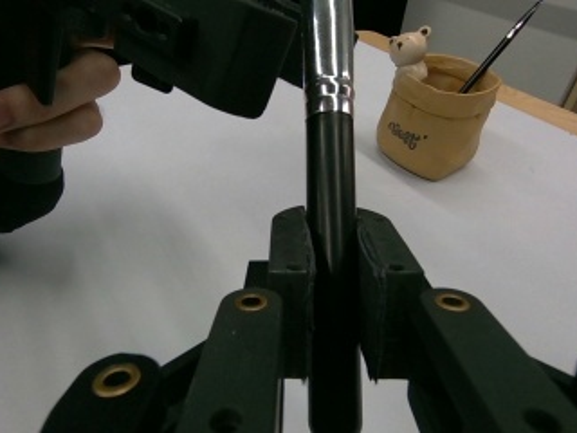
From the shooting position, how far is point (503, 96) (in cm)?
48.7

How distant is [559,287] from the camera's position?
0.795 ft

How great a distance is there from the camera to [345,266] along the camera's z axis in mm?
81

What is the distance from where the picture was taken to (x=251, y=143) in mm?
365

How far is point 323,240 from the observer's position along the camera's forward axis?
0.269 ft

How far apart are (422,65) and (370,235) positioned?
0.259 m

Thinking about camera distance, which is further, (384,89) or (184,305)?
(384,89)

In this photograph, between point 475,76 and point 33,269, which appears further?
point 475,76

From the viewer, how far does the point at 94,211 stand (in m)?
0.293

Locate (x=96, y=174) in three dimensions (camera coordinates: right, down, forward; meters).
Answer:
(-0.161, -0.036, 0.328)

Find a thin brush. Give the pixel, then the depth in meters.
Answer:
[503, 42], 0.292 meters

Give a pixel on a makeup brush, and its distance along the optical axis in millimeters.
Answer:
(329, 154), 82 millimeters

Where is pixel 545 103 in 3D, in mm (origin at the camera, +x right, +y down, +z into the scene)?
(318, -140, 477)

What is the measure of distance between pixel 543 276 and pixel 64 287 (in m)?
0.303

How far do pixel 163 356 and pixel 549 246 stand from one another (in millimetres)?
261

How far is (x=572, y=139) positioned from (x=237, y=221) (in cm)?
33.4

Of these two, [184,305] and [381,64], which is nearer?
[184,305]

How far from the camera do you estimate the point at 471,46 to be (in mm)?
1415

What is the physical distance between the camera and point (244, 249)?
266 mm
